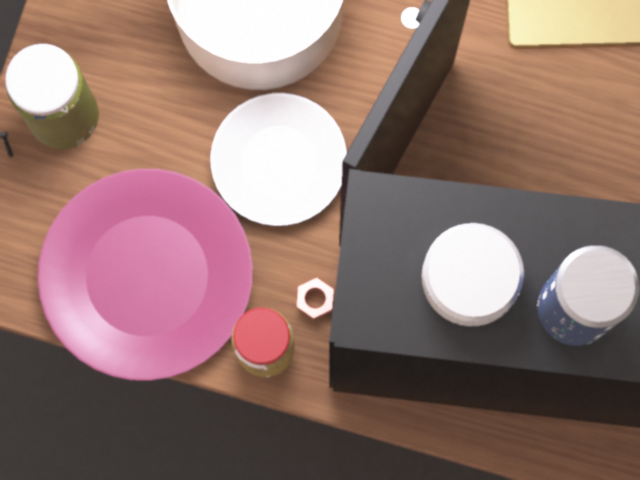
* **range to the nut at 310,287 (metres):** 1.78
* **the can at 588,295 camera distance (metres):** 1.26
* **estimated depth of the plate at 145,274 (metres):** 1.80
